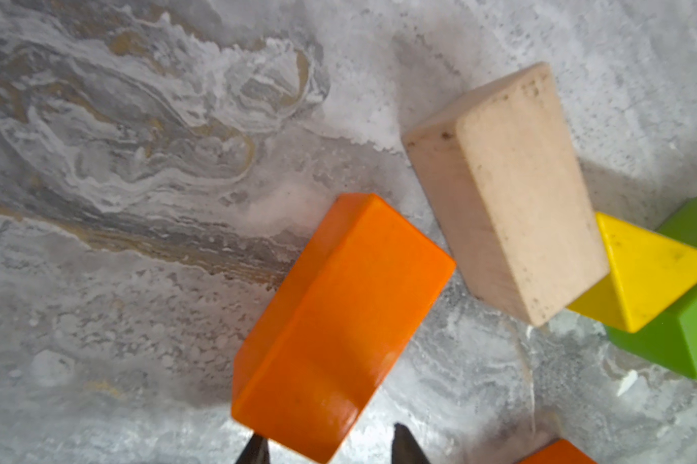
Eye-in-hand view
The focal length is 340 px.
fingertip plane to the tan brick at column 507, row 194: 0.018 meters
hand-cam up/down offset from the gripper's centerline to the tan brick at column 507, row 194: 0.061 meters up
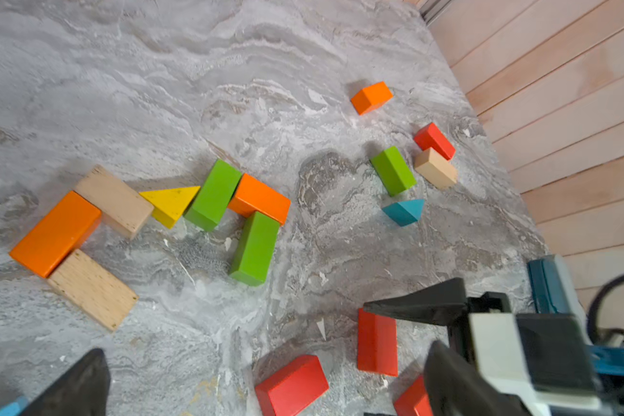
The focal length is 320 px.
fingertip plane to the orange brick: 0.218 meters
